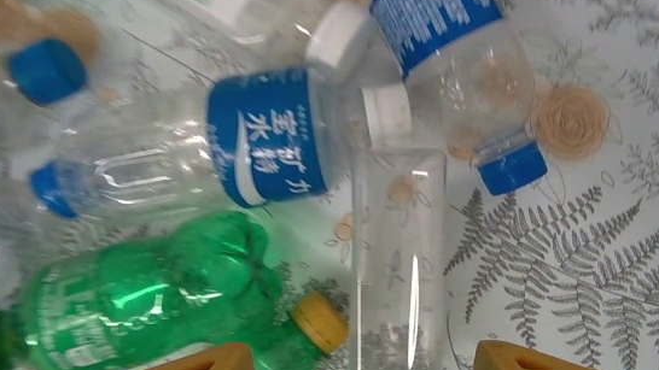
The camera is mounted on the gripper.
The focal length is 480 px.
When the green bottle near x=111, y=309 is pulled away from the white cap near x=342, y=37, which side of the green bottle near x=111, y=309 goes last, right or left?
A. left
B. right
B
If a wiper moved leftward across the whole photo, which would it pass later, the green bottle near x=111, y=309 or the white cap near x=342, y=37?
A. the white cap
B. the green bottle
B
